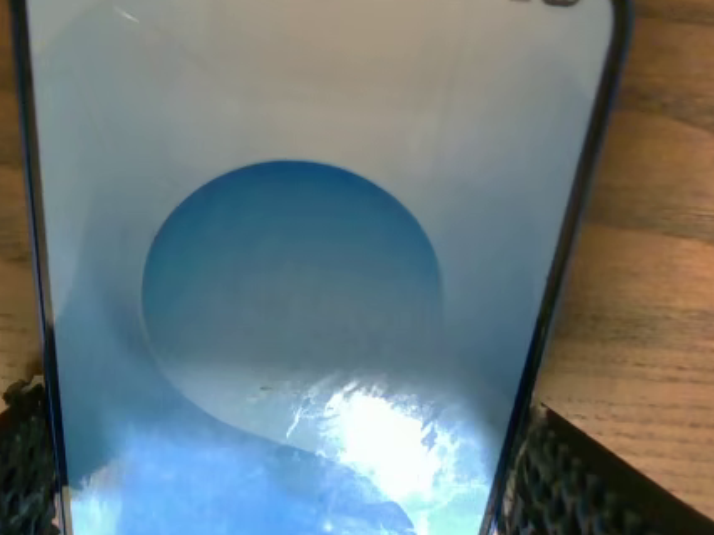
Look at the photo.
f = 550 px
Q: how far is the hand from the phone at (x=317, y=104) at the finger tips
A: About 58 millimetres
